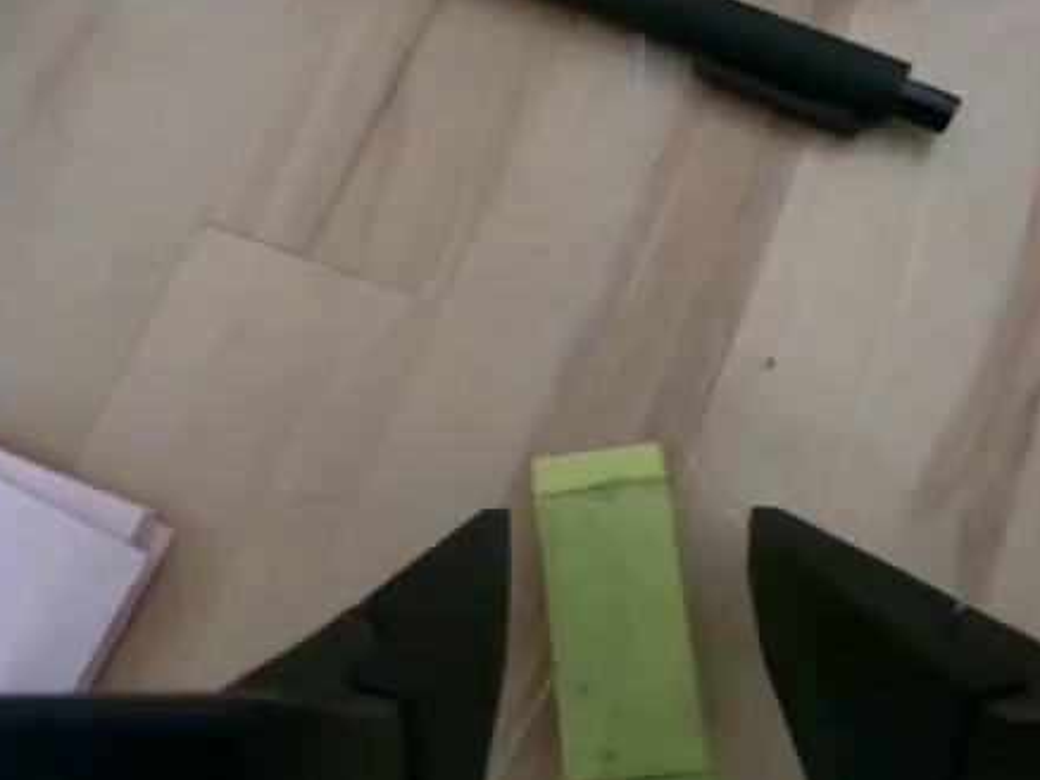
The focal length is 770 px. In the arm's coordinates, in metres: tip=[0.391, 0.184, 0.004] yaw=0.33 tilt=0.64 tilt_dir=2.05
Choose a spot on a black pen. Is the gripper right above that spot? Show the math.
Black pen: pixel (822, 79)
Where the gripper would land: (627, 539)
Error right in the picture ≈ 0.033 m
Error up in the picture ≈ 0.073 m
Picture right, in the arm's axes = (cos(yaw), sin(yaw)) = (cos(0.33), sin(0.33)) = (0.946, 0.324)
Picture up, in the arm's axes = (-sin(yaw), cos(yaw)) = (-0.324, 0.946)
Move = error right · picture right + error up · picture up = 0.033 · (0.946, 0.324) + 0.073 · (-0.324, 0.946) = (0.008, 0.080) m
Goal = tip + move = (0.391, 0.184) + (0.008, 0.080) = (0.399, 0.264) m
Length of the move = √(0.008² + 0.080²) = 0.080 m
Lined up (within 0.02 m)? 0.080 ≥ 0.02, so no
